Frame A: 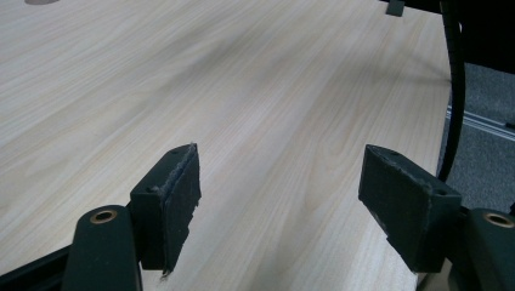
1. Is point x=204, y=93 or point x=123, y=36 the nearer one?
point x=204, y=93
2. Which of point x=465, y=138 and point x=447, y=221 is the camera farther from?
point x=465, y=138
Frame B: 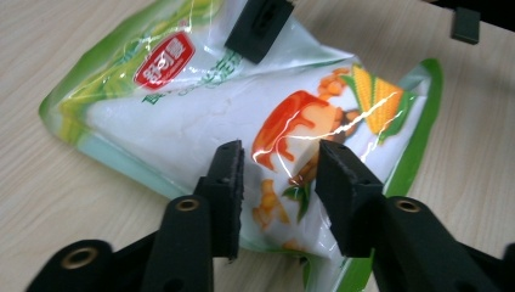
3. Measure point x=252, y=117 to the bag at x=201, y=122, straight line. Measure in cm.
2.1 centimetres
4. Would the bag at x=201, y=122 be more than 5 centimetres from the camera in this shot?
yes
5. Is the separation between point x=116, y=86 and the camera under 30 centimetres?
yes
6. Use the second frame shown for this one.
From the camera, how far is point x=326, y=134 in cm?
9.6 centimetres
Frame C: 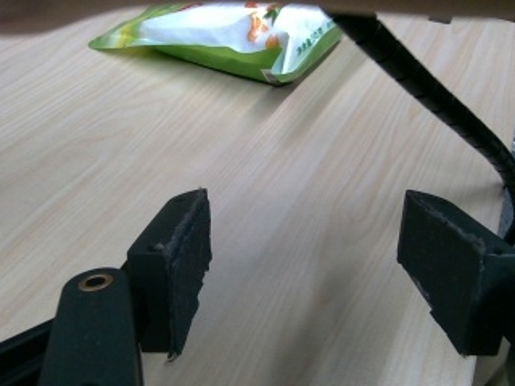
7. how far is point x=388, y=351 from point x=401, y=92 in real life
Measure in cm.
19.2 centimetres
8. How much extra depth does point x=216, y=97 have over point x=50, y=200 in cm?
5.6 centimetres
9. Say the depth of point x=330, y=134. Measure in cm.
23.5 centimetres
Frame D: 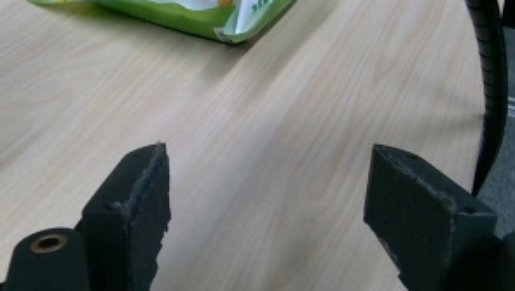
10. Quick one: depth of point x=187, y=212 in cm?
18.4 centimetres
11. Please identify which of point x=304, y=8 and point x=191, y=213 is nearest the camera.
point x=191, y=213
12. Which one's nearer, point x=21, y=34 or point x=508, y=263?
point x=508, y=263
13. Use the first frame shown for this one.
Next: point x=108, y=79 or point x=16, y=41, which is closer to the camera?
point x=108, y=79
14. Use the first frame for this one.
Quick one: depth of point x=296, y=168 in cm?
19.2 centimetres
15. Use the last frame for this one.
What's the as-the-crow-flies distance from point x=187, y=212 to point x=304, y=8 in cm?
20.2 centimetres
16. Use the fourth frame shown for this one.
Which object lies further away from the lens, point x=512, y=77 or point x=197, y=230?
point x=512, y=77
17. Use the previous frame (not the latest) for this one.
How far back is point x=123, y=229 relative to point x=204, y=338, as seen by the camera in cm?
3.8 centimetres
